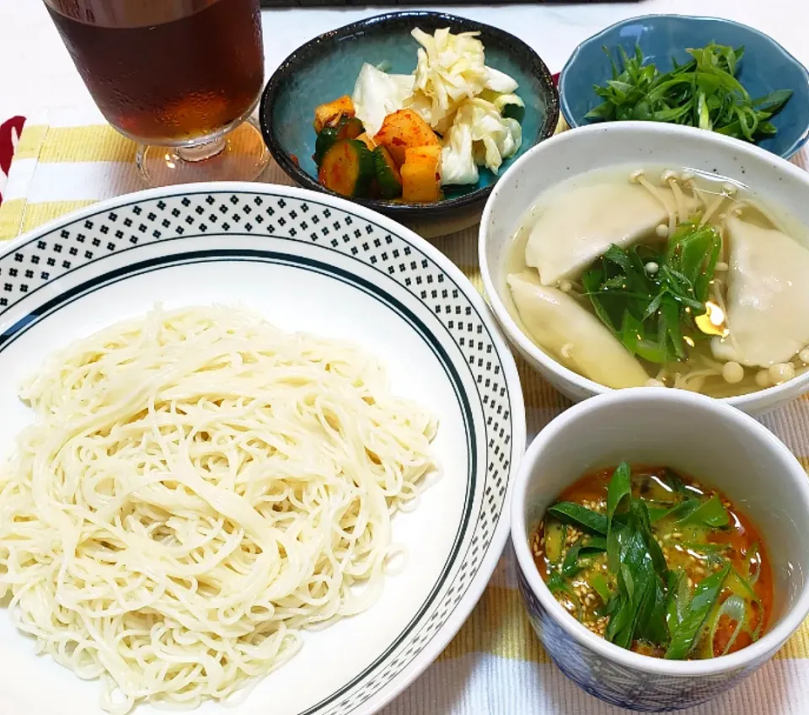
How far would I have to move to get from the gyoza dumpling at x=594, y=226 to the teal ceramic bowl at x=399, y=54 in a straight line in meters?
Approximately 0.155 m.
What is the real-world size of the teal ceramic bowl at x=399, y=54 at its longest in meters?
Approximately 0.140 m.
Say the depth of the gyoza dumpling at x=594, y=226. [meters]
Approximately 0.481 m.
